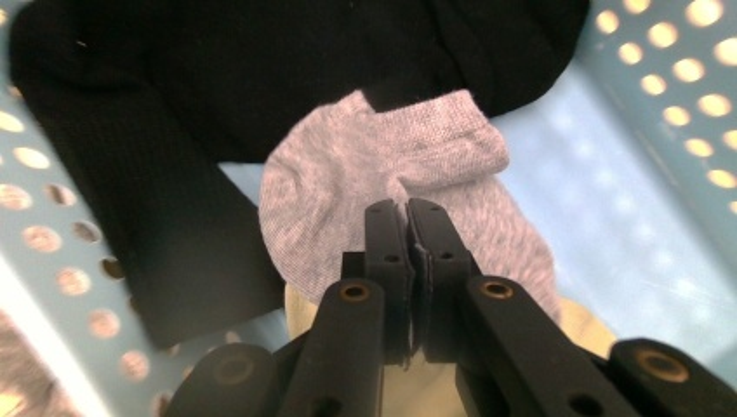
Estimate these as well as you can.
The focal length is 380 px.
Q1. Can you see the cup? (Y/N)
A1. N.

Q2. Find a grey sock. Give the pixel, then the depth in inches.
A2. <348, 183>, 5.4 inches

